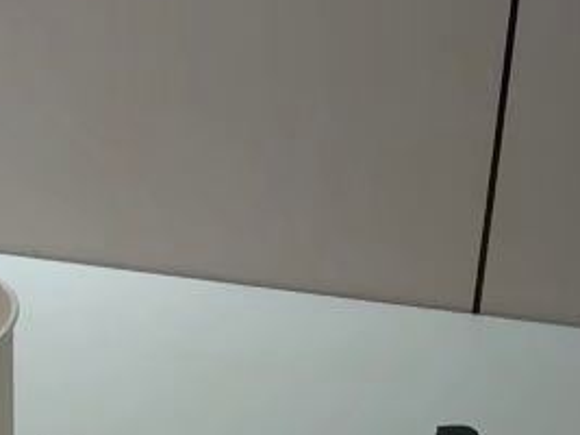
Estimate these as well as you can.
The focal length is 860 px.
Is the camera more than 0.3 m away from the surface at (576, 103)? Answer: yes
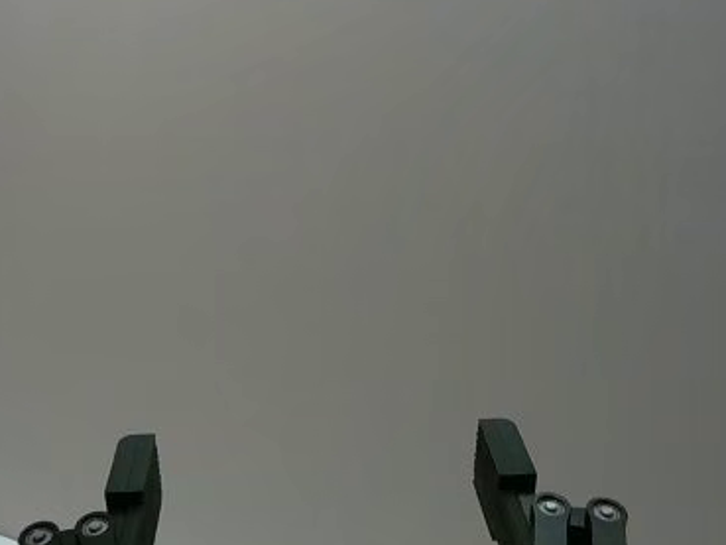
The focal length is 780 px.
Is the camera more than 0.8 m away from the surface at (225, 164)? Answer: no
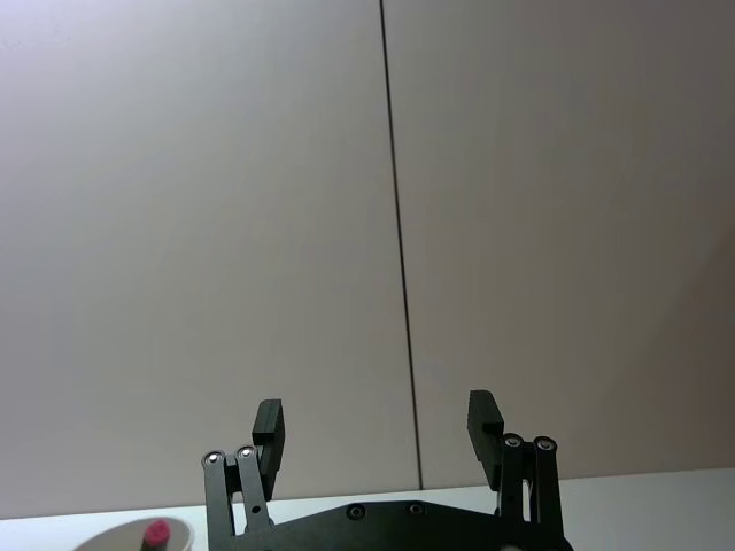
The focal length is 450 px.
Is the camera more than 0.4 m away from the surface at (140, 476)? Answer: yes
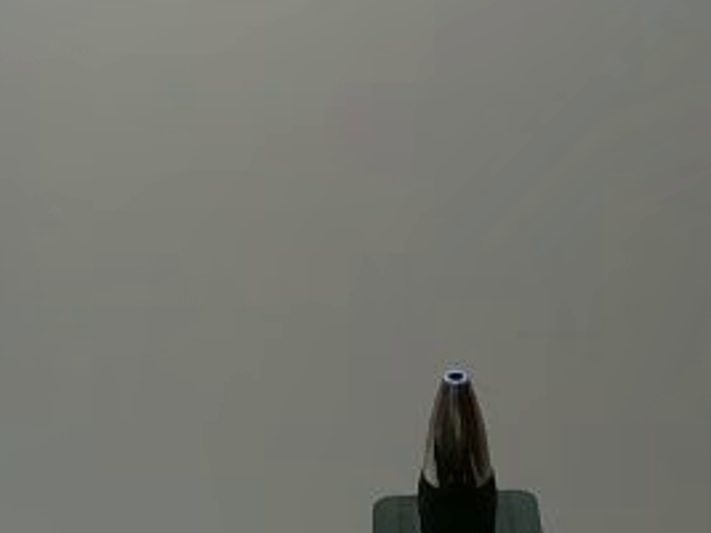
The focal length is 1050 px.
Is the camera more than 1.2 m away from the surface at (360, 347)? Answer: no
